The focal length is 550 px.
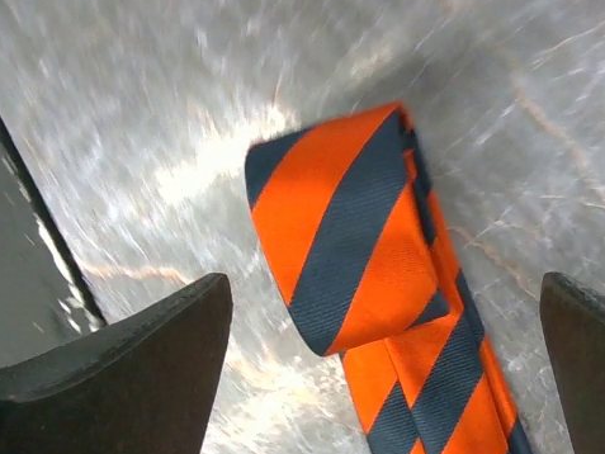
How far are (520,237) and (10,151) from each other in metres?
0.221

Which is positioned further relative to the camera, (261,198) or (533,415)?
(533,415)

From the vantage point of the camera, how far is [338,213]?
171 millimetres

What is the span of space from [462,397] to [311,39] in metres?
0.155

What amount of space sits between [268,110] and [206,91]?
0.028 metres

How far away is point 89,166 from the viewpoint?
25.2 centimetres

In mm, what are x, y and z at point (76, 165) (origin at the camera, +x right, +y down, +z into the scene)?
(-95, -27, 253)

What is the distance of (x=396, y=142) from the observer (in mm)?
170

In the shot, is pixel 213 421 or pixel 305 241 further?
pixel 213 421

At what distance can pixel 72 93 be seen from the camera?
251mm

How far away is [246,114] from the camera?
0.232m

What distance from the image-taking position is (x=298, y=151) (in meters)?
0.182

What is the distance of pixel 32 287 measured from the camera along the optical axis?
26.2 centimetres

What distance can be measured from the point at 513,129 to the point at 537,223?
3.8 centimetres

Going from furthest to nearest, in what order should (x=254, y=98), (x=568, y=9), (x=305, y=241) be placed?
(x=254, y=98) → (x=568, y=9) → (x=305, y=241)

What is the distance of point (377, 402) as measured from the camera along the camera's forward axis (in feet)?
0.729

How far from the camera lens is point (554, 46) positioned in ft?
0.653

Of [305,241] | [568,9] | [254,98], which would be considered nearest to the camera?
[305,241]

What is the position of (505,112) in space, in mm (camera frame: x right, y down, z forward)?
(80, -45, 206)

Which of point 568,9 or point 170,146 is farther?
point 170,146

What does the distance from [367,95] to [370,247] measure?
0.078 metres

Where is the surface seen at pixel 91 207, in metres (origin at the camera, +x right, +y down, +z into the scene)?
(-0.089, -0.009, 0.253)

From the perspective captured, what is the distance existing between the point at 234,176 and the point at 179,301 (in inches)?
4.65
